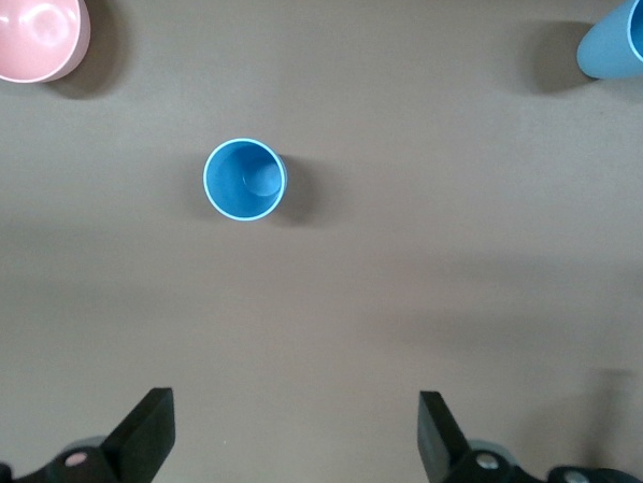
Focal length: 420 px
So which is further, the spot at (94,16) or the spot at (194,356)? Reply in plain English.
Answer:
The spot at (194,356) is further.
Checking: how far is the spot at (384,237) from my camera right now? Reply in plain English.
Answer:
It's about 51.4 cm away.
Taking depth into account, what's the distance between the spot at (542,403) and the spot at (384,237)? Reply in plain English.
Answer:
It's about 31.6 cm.
